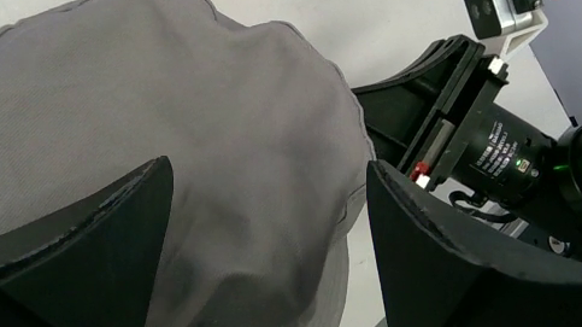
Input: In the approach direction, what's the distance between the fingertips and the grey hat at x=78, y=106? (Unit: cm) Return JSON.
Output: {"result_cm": 1.3}
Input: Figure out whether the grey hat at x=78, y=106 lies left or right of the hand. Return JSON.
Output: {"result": "left"}
